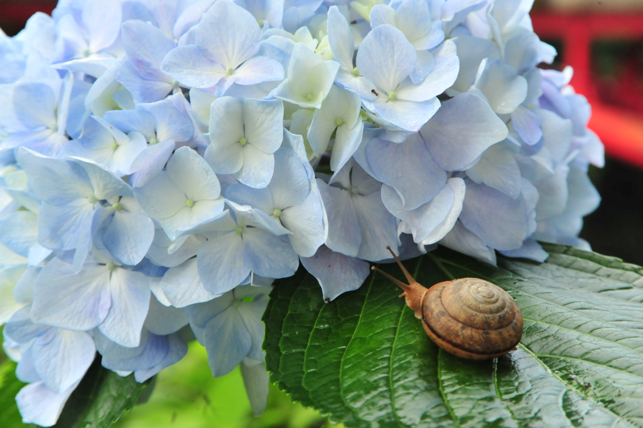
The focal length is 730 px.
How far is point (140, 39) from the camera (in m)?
0.174
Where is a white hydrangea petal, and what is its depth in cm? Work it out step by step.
Position in the image: (462, 131)
Edges: (431, 153), (492, 110)
Size in the image = sqrt((492 - 431)^2 + (153 - 110)^2) = 75 px
Physical size: about 1.8 cm
Distance = focal length * physical size / size in the image = 730 * 1.8 / 75 = 17.5 cm
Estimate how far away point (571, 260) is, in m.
0.208
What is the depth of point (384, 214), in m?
0.181
